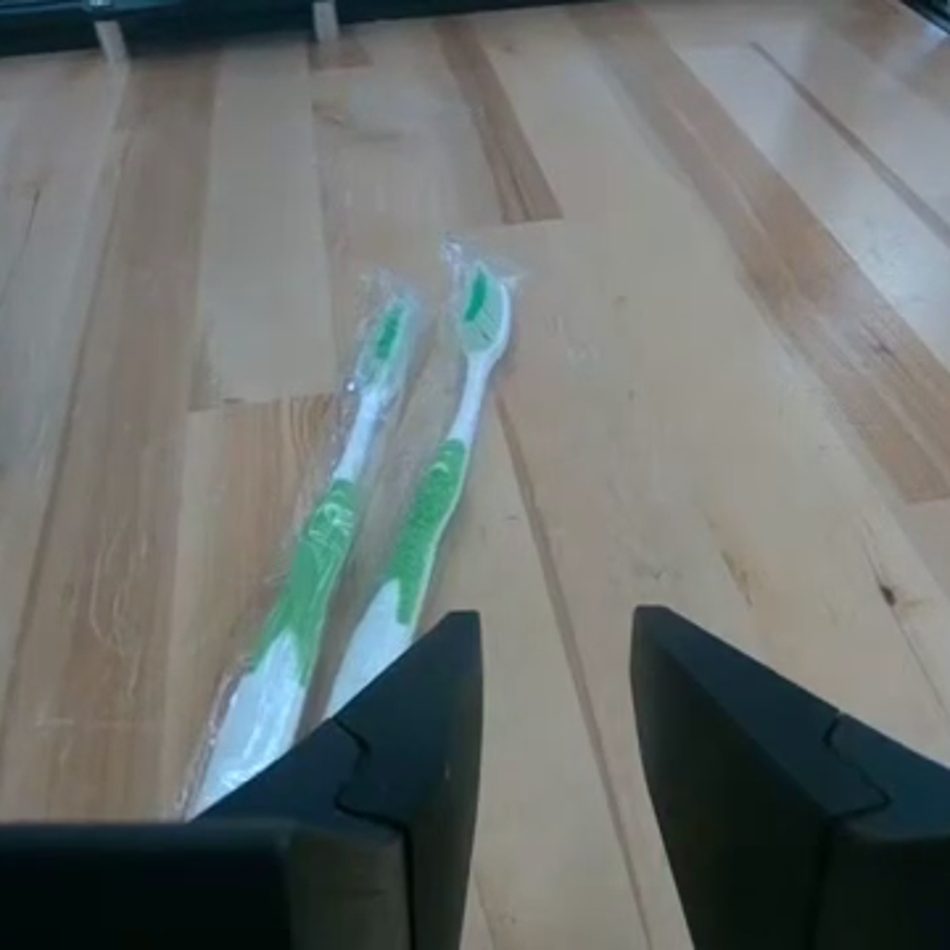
**Question:** Quick one: fingertip distance to the toothbrush at (383,632)?
(1) 4.6 inches
(2) 6.9 inches
(3) 3.1 inches
**Answer:** (3)

